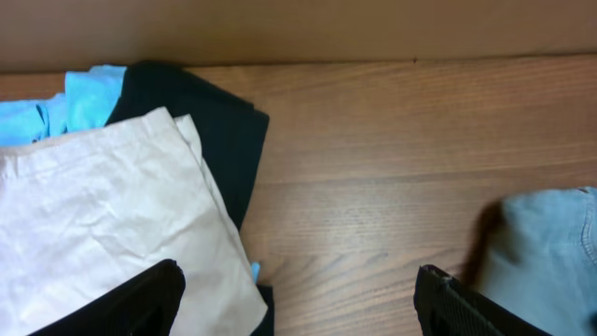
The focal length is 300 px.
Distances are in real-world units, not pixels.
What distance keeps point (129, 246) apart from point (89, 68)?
0.840 feet

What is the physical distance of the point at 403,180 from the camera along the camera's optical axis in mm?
381

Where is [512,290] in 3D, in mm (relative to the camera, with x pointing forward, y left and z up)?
(314, -223, -127)

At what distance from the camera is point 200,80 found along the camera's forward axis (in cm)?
39.0

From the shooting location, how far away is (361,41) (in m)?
0.37

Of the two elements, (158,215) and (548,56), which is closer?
(158,215)

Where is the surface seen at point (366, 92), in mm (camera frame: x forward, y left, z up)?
(408, -90, 103)

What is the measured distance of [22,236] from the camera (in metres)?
0.32

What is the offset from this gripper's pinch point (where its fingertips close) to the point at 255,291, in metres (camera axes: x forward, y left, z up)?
(0.215, 0.045, -0.092)

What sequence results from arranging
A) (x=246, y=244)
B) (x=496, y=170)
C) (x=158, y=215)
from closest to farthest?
(x=158, y=215) → (x=246, y=244) → (x=496, y=170)

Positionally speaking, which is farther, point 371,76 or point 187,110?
point 371,76

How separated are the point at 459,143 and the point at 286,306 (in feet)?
0.97

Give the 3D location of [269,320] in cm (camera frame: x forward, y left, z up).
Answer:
(33.2, 3.4, -16.7)

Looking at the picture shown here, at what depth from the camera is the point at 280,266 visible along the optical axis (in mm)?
351

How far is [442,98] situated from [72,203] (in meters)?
0.47

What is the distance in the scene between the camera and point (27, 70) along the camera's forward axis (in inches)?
15.73

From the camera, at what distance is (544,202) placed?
315 mm

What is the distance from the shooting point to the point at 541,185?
38.3cm

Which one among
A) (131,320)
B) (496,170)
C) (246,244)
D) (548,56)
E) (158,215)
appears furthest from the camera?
(548,56)

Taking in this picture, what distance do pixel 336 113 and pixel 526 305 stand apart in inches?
11.71

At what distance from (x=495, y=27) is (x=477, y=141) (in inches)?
5.39

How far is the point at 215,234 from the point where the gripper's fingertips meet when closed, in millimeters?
248

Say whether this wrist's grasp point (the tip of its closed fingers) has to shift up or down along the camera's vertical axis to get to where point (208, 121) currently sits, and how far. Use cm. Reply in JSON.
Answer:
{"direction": "up", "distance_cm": 9.1}

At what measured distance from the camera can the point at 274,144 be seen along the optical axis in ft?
1.27

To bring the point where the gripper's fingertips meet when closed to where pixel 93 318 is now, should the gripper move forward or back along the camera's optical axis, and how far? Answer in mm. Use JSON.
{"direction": "back", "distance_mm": 36}

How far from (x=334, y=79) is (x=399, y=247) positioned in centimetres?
23.3

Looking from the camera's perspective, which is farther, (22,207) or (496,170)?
(496,170)
